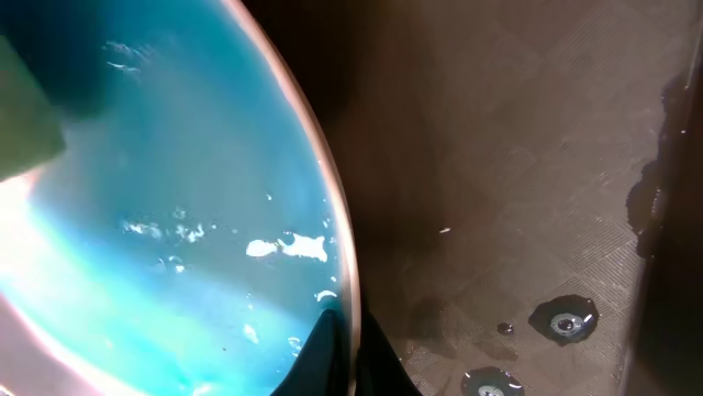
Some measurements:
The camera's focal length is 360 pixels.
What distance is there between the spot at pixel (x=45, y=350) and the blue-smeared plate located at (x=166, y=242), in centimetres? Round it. Roughly 10 cm.
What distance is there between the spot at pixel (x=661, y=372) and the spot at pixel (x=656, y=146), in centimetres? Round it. Roughly 5 cm.
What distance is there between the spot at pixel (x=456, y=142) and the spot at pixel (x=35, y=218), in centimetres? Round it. Roughly 14 cm.
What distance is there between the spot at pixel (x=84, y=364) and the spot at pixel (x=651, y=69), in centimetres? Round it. Roughly 20 cm.
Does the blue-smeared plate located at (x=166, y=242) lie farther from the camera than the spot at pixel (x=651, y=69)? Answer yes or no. Yes.
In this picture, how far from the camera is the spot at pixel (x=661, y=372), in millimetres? Roughly 79 mm.
